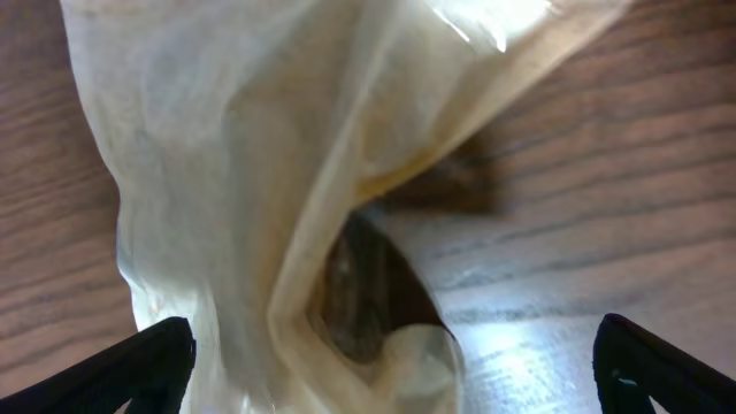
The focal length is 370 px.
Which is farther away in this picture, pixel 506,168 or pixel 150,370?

pixel 506,168

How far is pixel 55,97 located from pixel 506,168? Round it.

0.16 m

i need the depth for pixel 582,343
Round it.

0.14 m

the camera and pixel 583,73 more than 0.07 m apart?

yes

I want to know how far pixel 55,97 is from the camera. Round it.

0.12 m

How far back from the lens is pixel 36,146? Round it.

0.13 m

